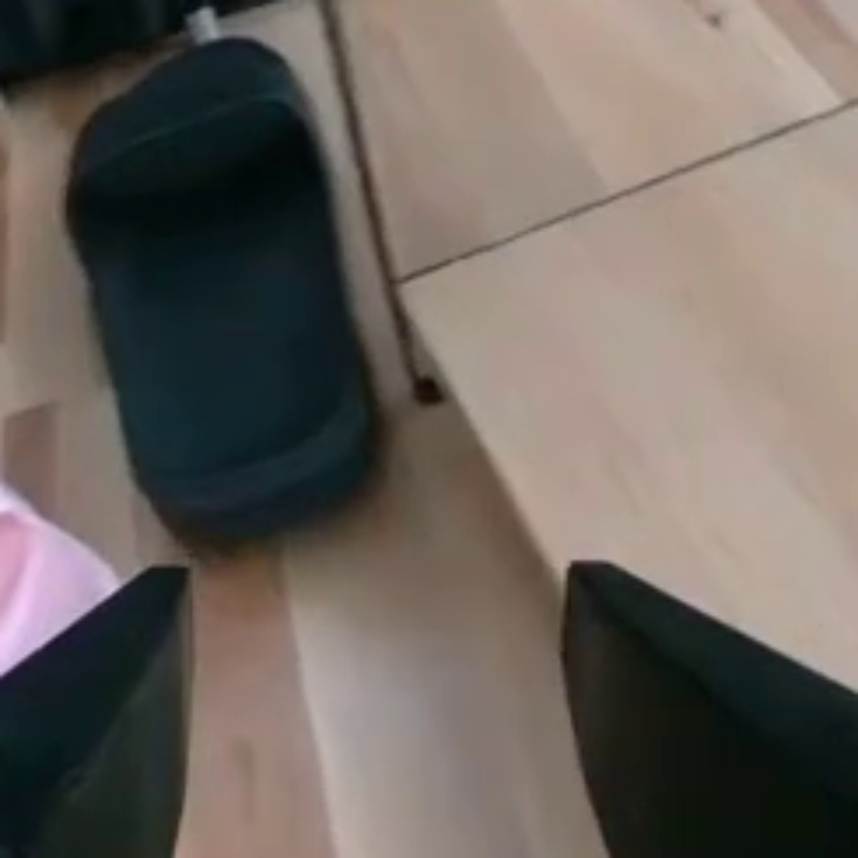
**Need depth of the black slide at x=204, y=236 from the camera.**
Close to 15.3 in.

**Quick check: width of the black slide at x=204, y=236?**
It's about 3.1 in across.

